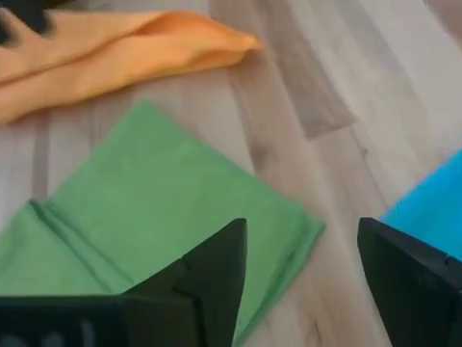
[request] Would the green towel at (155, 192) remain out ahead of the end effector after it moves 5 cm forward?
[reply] yes
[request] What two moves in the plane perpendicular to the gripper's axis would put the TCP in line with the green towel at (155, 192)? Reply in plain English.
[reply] To line the gripper up with the green towel at (155, 192) in its own frame, it should move 10.1 cm to the left and 4.1 cm down.
